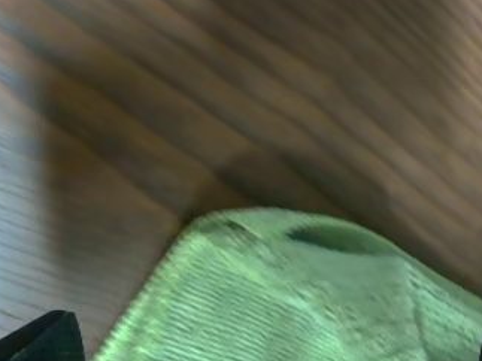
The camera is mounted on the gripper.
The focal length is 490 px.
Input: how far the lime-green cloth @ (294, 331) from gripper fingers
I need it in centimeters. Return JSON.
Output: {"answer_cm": 7.9}
